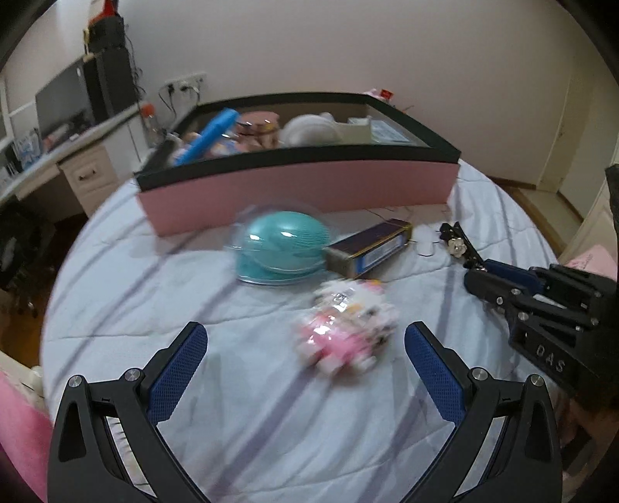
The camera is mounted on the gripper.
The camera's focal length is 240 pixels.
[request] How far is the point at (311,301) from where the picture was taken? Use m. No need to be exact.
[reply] It's 0.14 m away.
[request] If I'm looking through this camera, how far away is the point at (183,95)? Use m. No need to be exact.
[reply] Its depth is about 0.95 m.
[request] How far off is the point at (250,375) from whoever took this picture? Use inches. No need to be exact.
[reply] The camera is 4 in from the point at (250,375).
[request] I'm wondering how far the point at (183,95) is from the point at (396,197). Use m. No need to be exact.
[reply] Around 1.33 m, point to point.
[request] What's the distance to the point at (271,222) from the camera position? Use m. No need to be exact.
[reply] I'd estimate 0.14 m.
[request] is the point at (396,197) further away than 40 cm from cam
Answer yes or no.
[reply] no
